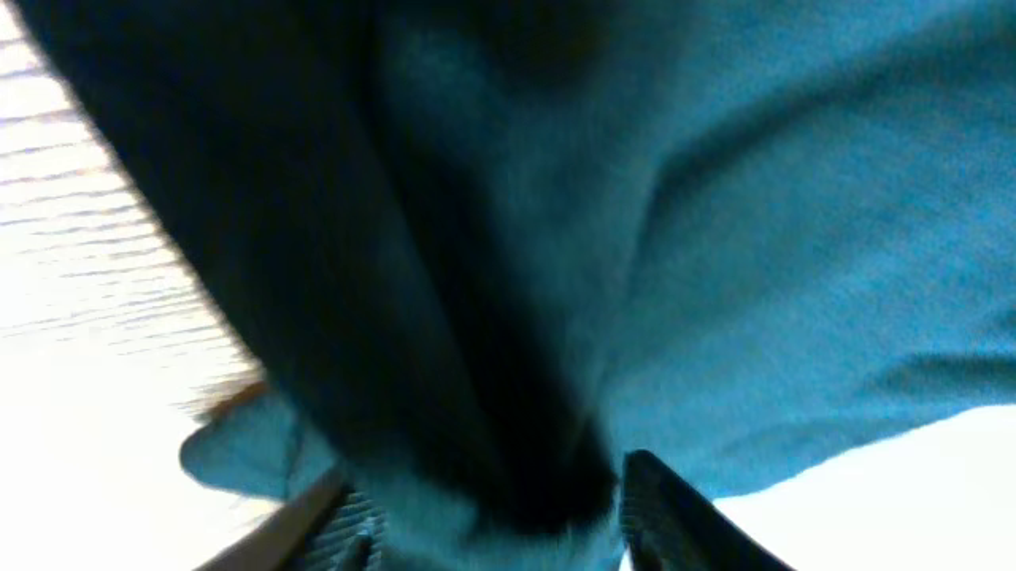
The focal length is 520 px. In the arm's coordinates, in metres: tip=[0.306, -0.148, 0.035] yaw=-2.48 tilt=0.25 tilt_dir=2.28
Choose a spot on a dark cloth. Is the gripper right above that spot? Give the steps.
Dark cloth: at (580, 230)
Going straight down, the gripper lands at: (505, 331)
Gap right in the picture ≈ 0.016 m
Gap up in the picture ≈ 0.030 m
Picture right, in the arm's axes = (cos(yaw), sin(yaw)) = (cos(-2.48), sin(-2.48)) = (-0.789, -0.614)
Picture up, in the arm's axes = (-sin(yaw), cos(yaw)) = (0.614, -0.789)
Move = gap right × picture right + gap up × picture up = 0.016 × (-0.789, -0.614) + 0.030 × (0.614, -0.789) = (0.006, -0.033) m
Target = tip + move = (0.306, -0.148) + (0.006, -0.033) = (0.312, -0.181) m
Length of the move = √(0.006² + (-0.033)²) = 0.034 m
Lined up (within 0.02 m)? 0.034 ≥ 0.02, so no
